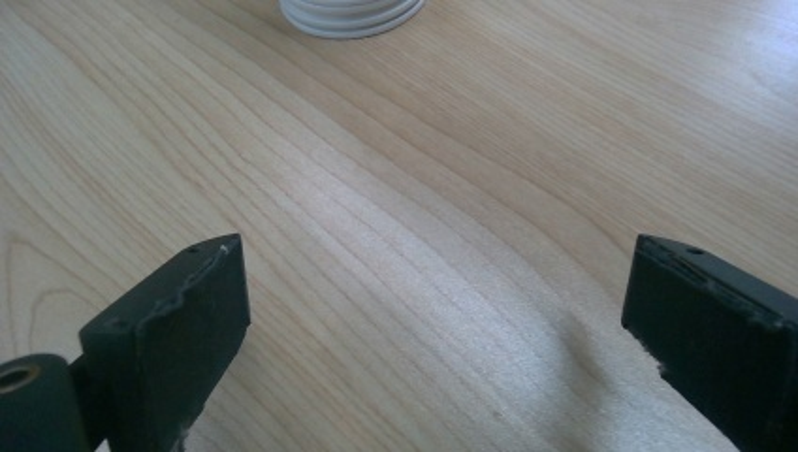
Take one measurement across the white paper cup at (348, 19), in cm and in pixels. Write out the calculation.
True size ≈ 5.5 cm
Opposite edges: (288, 19), (407, 19)
Apparent size = 407 - 288 = 119 px
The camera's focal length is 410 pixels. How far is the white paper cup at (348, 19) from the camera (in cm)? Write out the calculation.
Distance from the camera = focal length · true size / apparent size = 410 · 5.5 / 119 = 18.9 cm
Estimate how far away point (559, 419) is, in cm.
10.4
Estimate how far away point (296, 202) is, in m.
0.142
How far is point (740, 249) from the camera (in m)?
0.123
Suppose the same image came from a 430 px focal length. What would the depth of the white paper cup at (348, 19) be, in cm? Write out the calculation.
Distance from the camera = focal length · true size / apparent size = 430 · 5.5 / 119 = 19.9 cm
